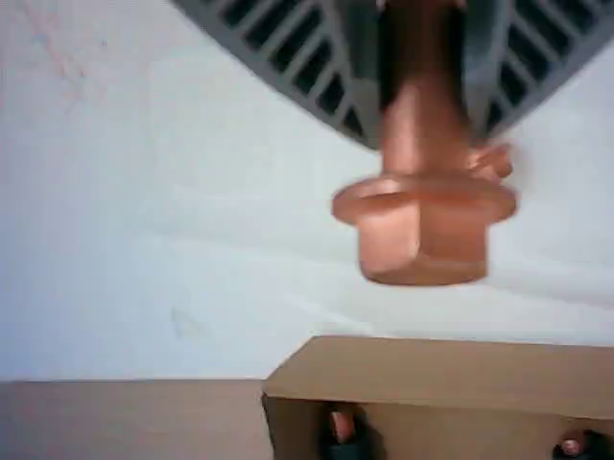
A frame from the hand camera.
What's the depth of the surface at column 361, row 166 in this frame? 13.7 in
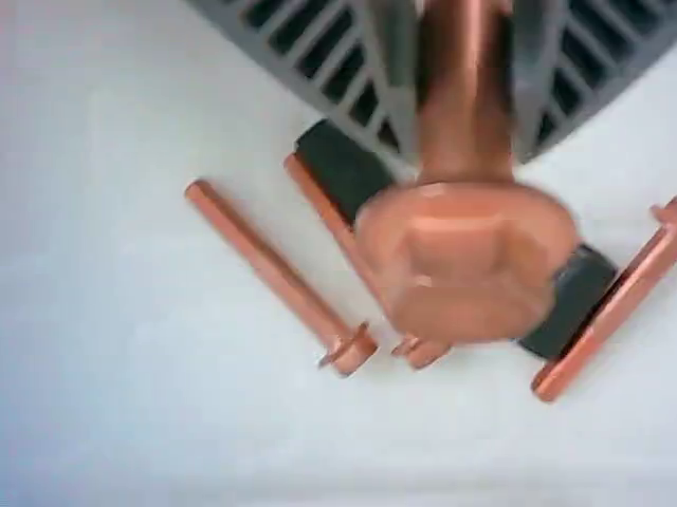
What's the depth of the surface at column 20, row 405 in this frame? 10.3 in
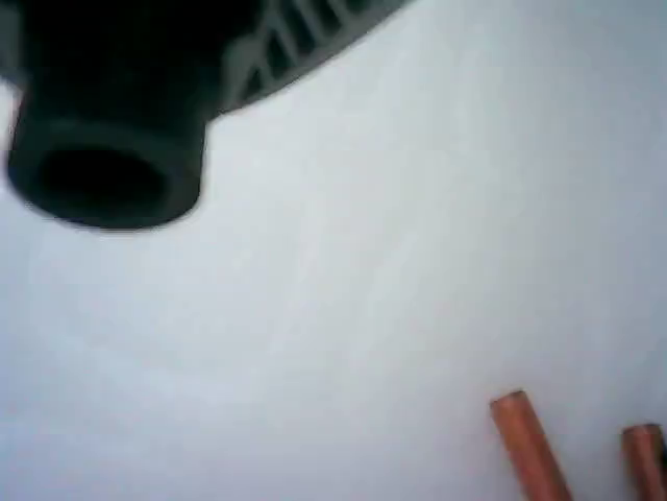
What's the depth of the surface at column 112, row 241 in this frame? 9.3 in
